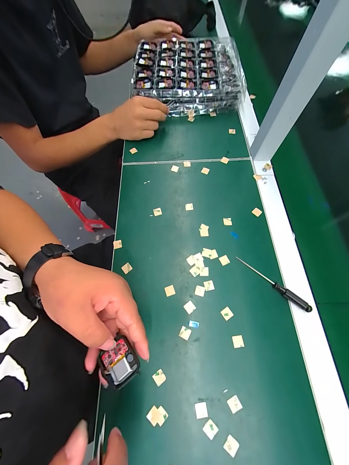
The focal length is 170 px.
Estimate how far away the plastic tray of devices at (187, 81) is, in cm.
48.7
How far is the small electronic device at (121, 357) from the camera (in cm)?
19.0
